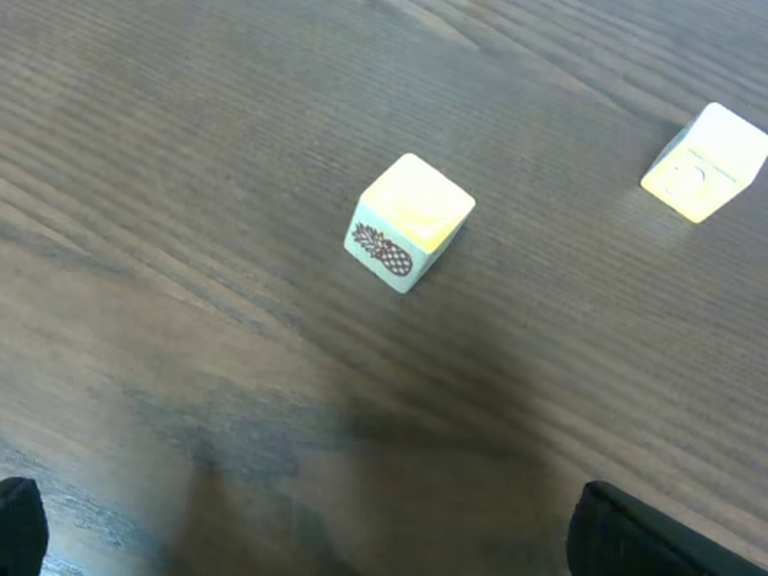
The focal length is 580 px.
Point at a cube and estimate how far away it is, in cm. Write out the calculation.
Position in the image: (414, 207)
Edges: (368, 265), (442, 173)
Span in pixels = √((442 - 368)² + (265 - 173)²) = 118 px
Physical span ≈ 3.9 cm
Depth = focal length · physical span / span in pixels = 580 · 3.9 / 118 = 19.2 cm
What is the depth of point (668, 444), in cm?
19.5
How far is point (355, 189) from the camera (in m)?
0.22
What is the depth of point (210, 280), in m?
0.20
